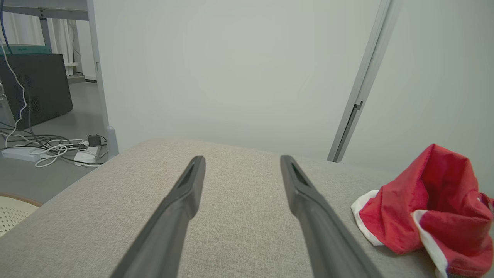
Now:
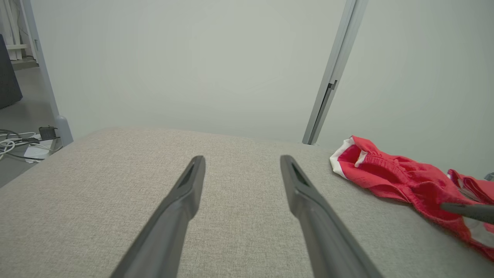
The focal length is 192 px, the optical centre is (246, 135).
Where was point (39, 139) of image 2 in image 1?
[87, 145]
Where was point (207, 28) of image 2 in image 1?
[241, 53]
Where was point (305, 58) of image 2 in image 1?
[331, 80]
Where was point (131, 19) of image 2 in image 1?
[176, 46]
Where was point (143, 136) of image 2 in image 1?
[185, 147]
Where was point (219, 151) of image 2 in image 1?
[250, 163]
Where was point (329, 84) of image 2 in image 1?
[355, 104]
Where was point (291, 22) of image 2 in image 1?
[318, 47]
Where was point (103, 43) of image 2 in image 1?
[152, 66]
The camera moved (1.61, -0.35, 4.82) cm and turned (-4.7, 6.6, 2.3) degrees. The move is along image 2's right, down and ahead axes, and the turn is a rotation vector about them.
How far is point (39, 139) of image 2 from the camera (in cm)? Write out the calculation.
Match in image 1: (87, 145)
Lens distortion: too large to triangulate
Estimated depth ≈ 91.3 cm
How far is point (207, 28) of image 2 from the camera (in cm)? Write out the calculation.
Match in image 1: (241, 53)
Lens distortion: small
Without the rotation = (241, 53) rotated by (4.7, -6.6, -2.3) degrees = (214, 33)
Parallax in x = 214 - 207 = 7 px, too small to triangulate
Estimated depth ≈ 59.2 cm
